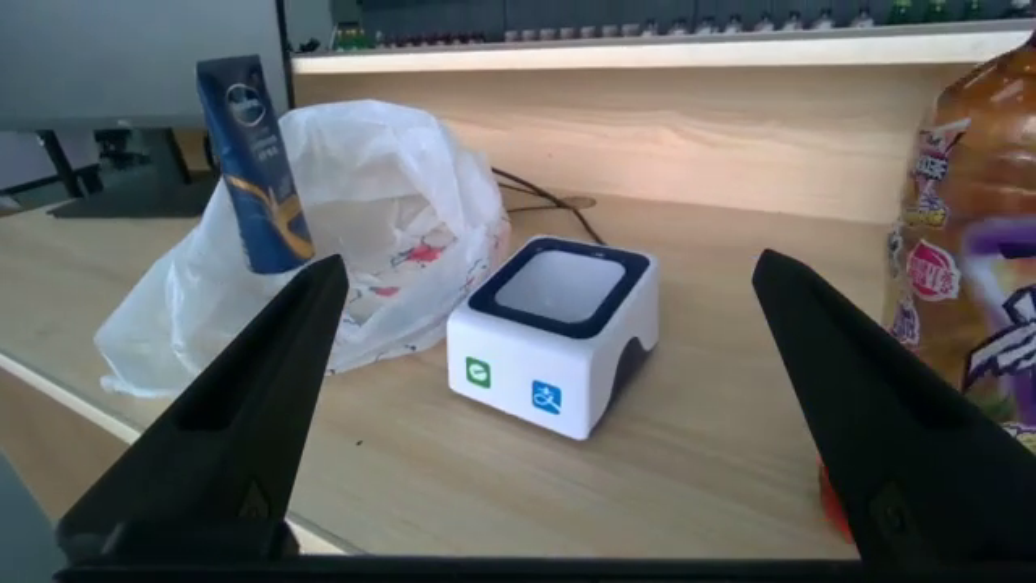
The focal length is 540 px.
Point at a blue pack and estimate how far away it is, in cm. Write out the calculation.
Location: (232, 83)
Endpoints: (224, 58), (284, 270)
Size in the image = √((284 - 224)² + (270 - 58)²) = 220 px
Actual size ≈ 16.8 cm
Distance from the camera = focal length · actual size / size in the image = 540 · 16.8 / 220 = 41.2 cm
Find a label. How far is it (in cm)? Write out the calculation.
Location: (933, 272)
Endpoints: (933, 245), (933, 300)
Size in the image = 300 - 245 = 55 px
Actual size ≈ 1.8 cm
Distance from the camera = focal length · actual size / size in the image = 540 · 1.8 / 55 = 17.7 cm
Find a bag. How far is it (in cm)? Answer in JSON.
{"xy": [397, 188], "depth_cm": 55.1}
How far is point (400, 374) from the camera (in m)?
0.357
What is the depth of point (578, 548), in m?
0.242
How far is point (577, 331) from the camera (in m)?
0.284
